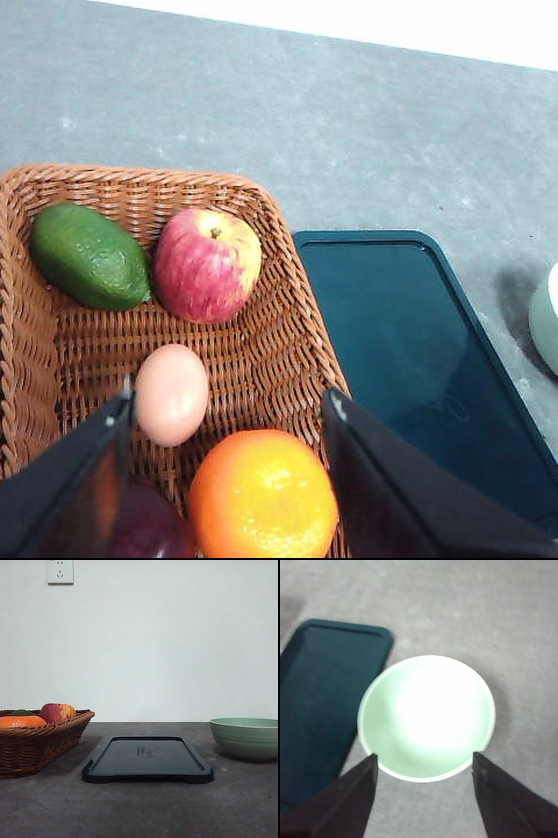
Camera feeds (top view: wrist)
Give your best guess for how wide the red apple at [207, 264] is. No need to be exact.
7 cm
